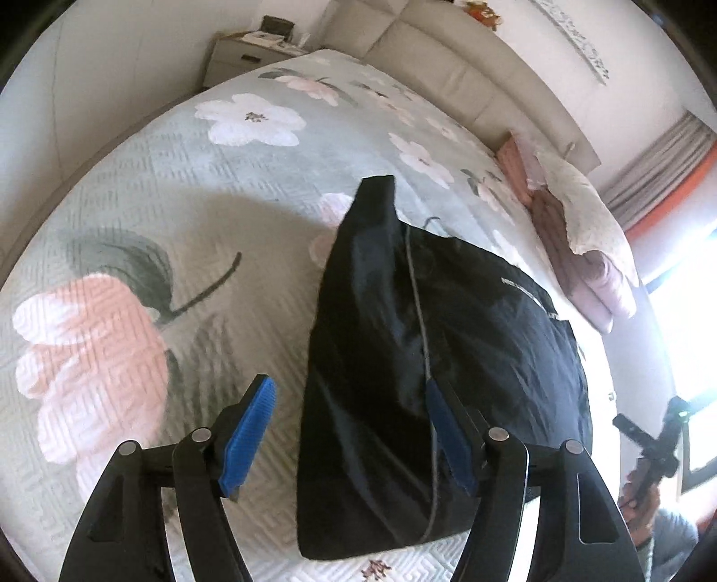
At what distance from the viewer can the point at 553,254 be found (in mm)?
845

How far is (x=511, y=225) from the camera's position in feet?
2.310

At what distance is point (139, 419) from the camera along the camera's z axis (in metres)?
0.128

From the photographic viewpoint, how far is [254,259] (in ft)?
0.751

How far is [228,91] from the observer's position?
0.333 meters

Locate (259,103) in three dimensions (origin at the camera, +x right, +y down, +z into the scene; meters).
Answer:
(-0.158, -0.339, 0.355)

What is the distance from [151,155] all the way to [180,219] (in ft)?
0.370

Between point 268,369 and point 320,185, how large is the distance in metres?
0.236

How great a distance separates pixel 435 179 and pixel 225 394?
55.5cm

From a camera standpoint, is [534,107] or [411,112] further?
[534,107]

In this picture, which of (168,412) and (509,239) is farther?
(509,239)

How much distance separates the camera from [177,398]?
0.491 ft

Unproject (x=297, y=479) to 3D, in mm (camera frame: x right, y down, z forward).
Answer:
(-38, 118, 156)

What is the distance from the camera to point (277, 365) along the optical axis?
19.9 cm

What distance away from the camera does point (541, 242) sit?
34.79 inches

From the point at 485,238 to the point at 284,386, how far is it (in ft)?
1.649

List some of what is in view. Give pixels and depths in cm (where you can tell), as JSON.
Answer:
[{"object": "nightstand", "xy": [242, 54]}, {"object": "black garment", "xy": [439, 358]}, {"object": "floral bedspread", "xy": [135, 215], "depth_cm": 18.2}, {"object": "padded headboard", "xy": [448, 67]}, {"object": "bright window", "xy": [690, 314]}]

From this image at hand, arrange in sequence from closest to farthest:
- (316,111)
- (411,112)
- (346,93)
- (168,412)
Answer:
(168,412) → (316,111) → (346,93) → (411,112)
